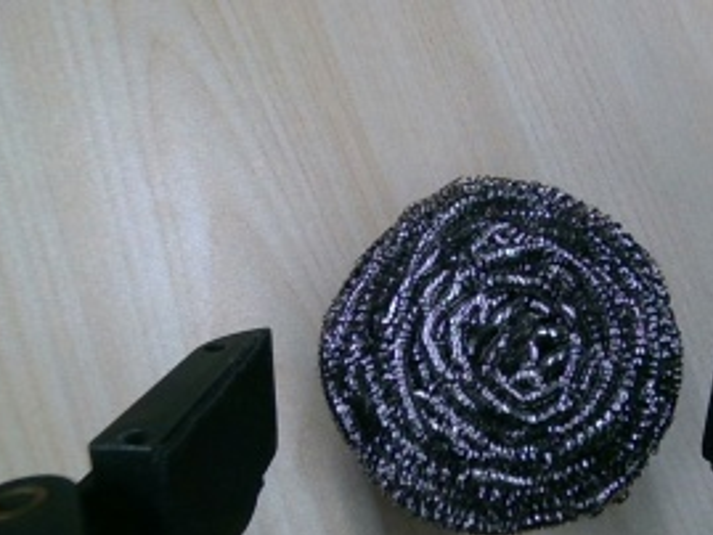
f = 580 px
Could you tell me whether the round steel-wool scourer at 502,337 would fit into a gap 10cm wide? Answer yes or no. Yes.
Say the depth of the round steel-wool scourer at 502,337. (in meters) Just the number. 0.088
